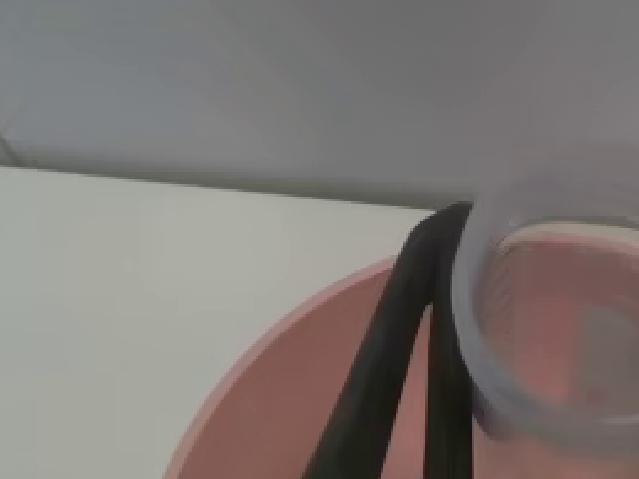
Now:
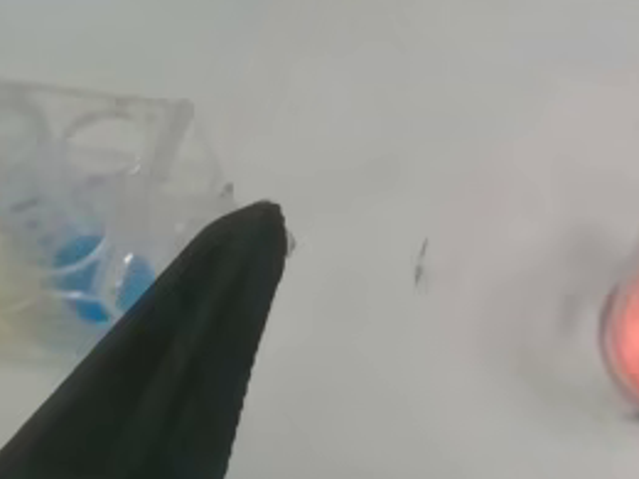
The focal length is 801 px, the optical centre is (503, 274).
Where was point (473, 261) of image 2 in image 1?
out of view
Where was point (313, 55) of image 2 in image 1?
out of view
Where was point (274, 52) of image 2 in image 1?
out of view
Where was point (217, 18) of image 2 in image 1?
out of view
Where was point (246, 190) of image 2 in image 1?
out of view
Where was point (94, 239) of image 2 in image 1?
out of view
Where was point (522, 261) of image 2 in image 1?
out of view
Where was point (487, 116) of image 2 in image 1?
out of view
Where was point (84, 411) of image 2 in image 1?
on the gripper
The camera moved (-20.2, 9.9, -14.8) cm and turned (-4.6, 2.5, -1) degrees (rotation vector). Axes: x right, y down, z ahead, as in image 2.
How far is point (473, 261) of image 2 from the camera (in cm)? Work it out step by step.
Match in image 1: out of view, so can't triangulate
Estimated depth ≈ 34.3 cm
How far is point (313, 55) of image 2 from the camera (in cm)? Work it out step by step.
Match in image 1: out of view, so can't triangulate
Estimated depth ≈ 39.6 cm
